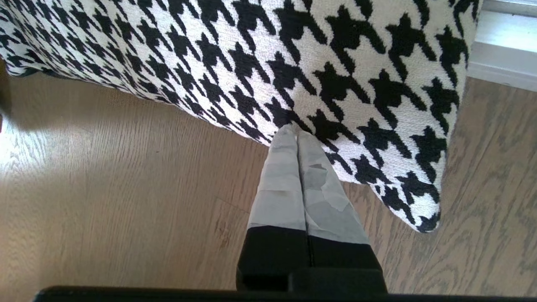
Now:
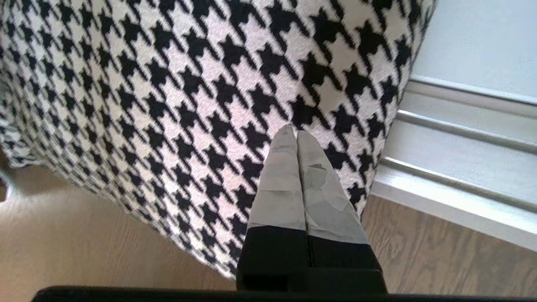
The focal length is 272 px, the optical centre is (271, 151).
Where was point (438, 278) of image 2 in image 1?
[508, 188]
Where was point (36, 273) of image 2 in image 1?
[35, 215]
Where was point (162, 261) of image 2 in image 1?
[169, 190]
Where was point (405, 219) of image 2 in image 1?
[470, 115]
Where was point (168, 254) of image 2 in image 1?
[176, 181]
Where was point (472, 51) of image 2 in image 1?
out of view
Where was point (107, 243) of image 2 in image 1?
[109, 175]
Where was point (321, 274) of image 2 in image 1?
on the gripper
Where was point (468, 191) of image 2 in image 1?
out of view
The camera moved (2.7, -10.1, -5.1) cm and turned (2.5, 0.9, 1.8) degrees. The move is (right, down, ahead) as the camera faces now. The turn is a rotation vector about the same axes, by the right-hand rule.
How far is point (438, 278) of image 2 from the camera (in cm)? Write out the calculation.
Match in image 1: (508, 188)
Lens distortion: small
With the camera's turn undone = (508, 188) rotated by (-2.5, -0.9, -1.8) degrees = (503, 192)
Disparity in y = 192 − 278 = -86 px
Pixels from centre = 192 − 151 = 41 px
Depth = (focal length × move down − pixels from centre × move ahead) ÷ disparity = (272 × (-10.1) − 41 × (-5.1)) ÷ (-86) = (-2747.2 − (-209.1)) ÷ (-86) = -2538.1 ÷ (-86) = 29.5 cm
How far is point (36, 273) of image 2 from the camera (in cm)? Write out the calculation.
Match in image 1: (35, 215)
Lens distortion: small
With the camera's turn undone = (35, 215) rotated by (-2.5, -0.9, -1.8) degrees = (27, 236)
Disparity in y = 236 − 273 = -37 px
Pixels from centre = 236 − 151 = 85 px
Depth = (focal length × move down − pixels from centre × move ahead) ÷ disparity = (272 × (-10.1) − 85 × (-5.1)) ÷ (-37) = (-2747.2 − (-433.5)) ÷ (-37) = -2313.7 ÷ (-37) = 62.5 cm
